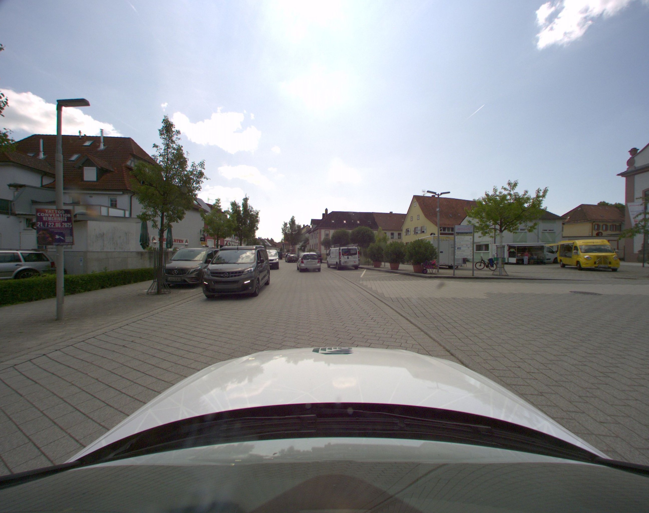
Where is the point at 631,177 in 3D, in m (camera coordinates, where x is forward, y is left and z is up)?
(30.74, -38.23, 9.70)

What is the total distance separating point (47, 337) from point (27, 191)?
26168 mm

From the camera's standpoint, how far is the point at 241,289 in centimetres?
884

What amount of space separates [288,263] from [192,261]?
85.0 feet

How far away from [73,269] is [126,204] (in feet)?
49.7

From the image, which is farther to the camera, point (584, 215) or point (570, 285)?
point (584, 215)

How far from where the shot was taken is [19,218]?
19.9m

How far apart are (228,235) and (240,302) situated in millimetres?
9454

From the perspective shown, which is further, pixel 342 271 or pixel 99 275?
pixel 342 271

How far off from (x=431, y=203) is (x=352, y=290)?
44182mm

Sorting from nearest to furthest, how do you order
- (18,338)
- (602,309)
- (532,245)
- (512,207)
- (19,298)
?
(18,338)
(602,309)
(19,298)
(512,207)
(532,245)

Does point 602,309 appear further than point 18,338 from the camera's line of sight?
Yes

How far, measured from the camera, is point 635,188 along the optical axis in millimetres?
30346

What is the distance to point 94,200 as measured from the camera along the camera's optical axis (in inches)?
919

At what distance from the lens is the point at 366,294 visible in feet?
29.8

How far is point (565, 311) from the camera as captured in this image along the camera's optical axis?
242 inches

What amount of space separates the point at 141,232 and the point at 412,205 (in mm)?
44523

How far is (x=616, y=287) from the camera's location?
9.98m

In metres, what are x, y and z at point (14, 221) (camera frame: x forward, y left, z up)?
(19.61, 25.37, 2.68)

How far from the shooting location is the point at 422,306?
6.85 meters

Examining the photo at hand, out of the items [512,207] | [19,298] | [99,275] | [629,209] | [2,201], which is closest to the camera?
[19,298]

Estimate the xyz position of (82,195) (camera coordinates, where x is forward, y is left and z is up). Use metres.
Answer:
(23.27, 23.61, 5.67)

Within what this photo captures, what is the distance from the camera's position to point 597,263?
18064mm
